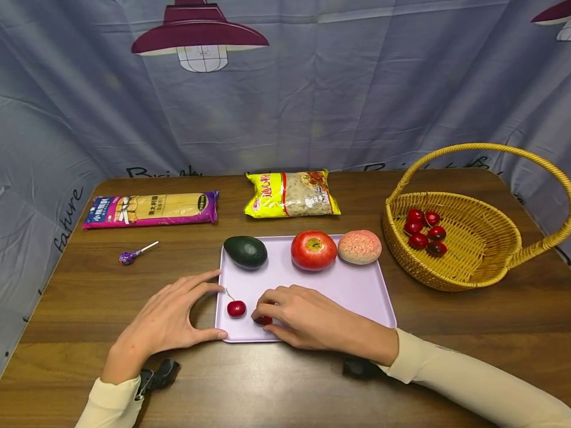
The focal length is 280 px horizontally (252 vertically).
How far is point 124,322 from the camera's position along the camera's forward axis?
1.565 feet

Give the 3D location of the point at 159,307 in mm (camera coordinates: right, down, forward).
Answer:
(-194, 160, 420)

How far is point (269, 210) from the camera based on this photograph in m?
0.598

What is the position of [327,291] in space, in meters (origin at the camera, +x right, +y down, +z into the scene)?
(0.080, 0.166, 0.545)

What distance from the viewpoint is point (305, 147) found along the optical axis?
25.12 inches

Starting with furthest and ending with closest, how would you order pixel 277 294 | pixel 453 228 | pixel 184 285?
pixel 453 228 > pixel 184 285 > pixel 277 294

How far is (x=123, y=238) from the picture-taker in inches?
22.73

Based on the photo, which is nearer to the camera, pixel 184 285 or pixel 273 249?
pixel 184 285

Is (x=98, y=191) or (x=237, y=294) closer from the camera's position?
(x=237, y=294)

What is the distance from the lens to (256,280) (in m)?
0.525

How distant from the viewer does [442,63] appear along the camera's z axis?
1.649 ft

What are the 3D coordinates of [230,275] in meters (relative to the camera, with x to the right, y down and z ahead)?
(-0.105, 0.131, 0.529)

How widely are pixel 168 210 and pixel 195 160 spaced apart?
0.150 metres

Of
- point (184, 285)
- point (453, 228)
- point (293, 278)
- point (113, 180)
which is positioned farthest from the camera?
point (113, 180)

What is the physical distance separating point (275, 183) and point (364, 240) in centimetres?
23.8

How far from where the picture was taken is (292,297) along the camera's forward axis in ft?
1.304

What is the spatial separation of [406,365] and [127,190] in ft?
2.168

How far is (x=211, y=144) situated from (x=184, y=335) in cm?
42.1

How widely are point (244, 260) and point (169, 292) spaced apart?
0.139m

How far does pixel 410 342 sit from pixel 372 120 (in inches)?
17.84

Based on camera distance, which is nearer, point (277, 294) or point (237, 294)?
point (277, 294)

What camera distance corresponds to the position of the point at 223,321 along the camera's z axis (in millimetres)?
476

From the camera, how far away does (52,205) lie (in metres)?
0.563
